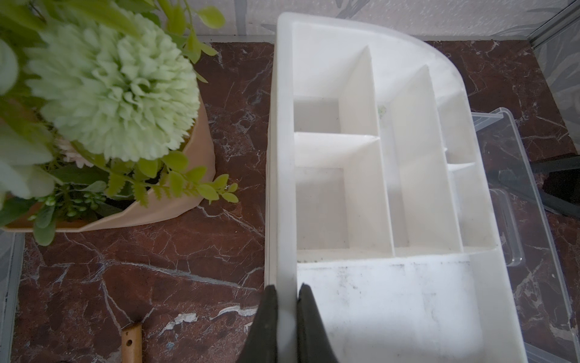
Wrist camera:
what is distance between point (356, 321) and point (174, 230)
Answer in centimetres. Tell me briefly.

Going straight from point (356, 321) to point (174, 230) covers 30.0 centimetres.

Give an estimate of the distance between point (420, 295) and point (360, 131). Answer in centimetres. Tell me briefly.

Straight-line distance, point (420, 295) to point (360, 131): 12.2 centimetres.

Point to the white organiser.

(284, 157)

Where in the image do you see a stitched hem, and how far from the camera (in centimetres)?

I can't see the stitched hem here.

